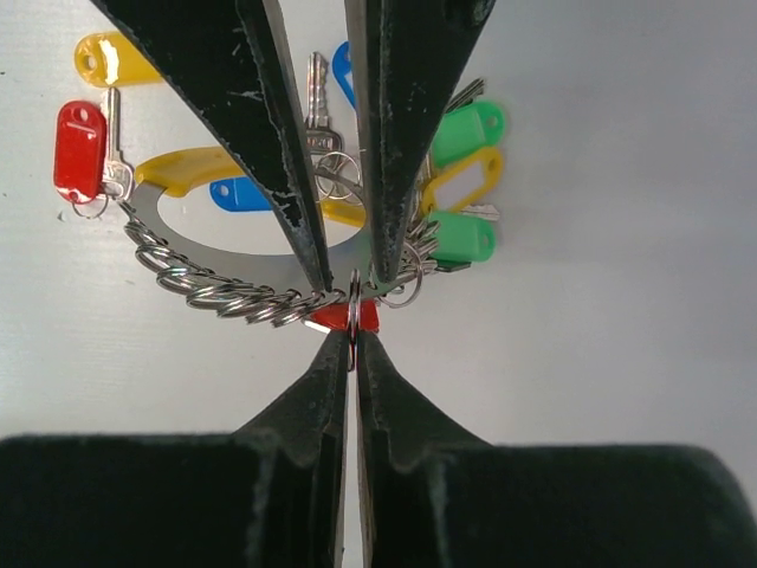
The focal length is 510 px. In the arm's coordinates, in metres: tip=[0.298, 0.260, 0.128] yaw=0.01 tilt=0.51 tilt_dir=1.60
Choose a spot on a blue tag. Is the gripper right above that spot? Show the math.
Blue tag: pixel (237, 195)
Spot straight below the gripper: (355, 229)
Offset right in the image ≈ -0.056 m
Offset up in the image ≈ 0.020 m
Image right, in the arm's axes = (cos(yaw), sin(yaw)) = (cos(0.01), sin(0.01)) = (1.000, 0.010)
Image up, in the arm's axes = (-sin(yaw), cos(yaw)) = (-0.010, 1.000)
Move = offset right * image right + offset up * image up = -0.056 * (1.000, 0.010) + 0.020 * (-0.010, 1.000) = (-0.056, 0.019) m
Target = tip + move = (0.298, 0.260) + (-0.056, 0.019) = (0.242, 0.279) m
Distance to move = sqrt((-0.056)^2 + 0.019^2) = 0.059 m
Lined up (within 0.02 m)? 0.059 >= 0.02, so no
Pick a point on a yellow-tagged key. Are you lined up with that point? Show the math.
Yellow-tagged key: pixel (470, 178)
Spot straight below the gripper: (355, 229)
Offset right in the image ≈ 0.053 m
Offset up in the image ≈ 0.029 m
Image right, in the arm's axes = (cos(yaw), sin(yaw)) = (cos(0.01), sin(0.01)) = (1.000, 0.010)
Image up, in the arm's axes = (-sin(yaw), cos(yaw)) = (-0.010, 1.000)
Move = offset right * image right + offset up * image up = 0.053 * (1.000, 0.010) + 0.029 * (-0.010, 1.000) = (0.053, 0.030) m
Target = tip + move = (0.298, 0.260) + (0.053, 0.030) = (0.351, 0.290) m
Distance to move = sqrt(0.053^2 + 0.030^2) = 0.061 m
Lined up (within 0.02 m)? 0.061 >= 0.02, so no
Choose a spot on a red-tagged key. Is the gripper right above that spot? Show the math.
Red-tagged key: pixel (79, 144)
Spot straight below the gripper: (355, 229)
Offset right in the image ≈ -0.130 m
Offset up in the image ≈ 0.043 m
Image right, in the arm's axes = (cos(yaw), sin(yaw)) = (cos(0.01), sin(0.01)) = (1.000, 0.010)
Image up, in the arm's axes = (-sin(yaw), cos(yaw)) = (-0.010, 1.000)
Move = offset right * image right + offset up * image up = -0.130 * (1.000, 0.010) + 0.043 * (-0.010, 1.000) = (-0.130, 0.042) m
Target = tip + move = (0.298, 0.260) + (-0.130, 0.042) = (0.168, 0.302) m
Distance to move = sqrt((-0.130)^2 + 0.042^2) = 0.137 m
Lined up (within 0.02 m)? 0.137 >= 0.02, so no
